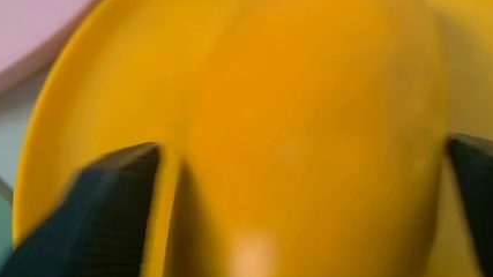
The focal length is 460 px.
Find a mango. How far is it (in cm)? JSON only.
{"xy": [304, 214], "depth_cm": 7.8}
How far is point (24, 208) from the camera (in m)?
0.126
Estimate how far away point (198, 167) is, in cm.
8.9
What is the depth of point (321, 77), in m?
0.089
